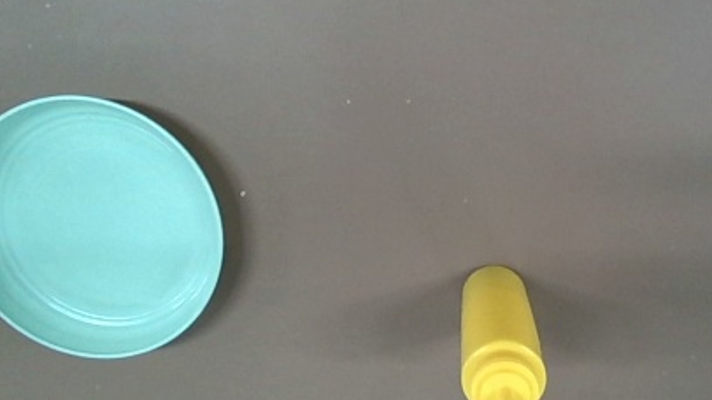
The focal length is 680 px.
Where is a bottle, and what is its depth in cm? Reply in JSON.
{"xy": [500, 348], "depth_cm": 38.3}
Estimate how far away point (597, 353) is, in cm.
52.4
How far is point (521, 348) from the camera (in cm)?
38.4
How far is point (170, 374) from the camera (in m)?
0.539
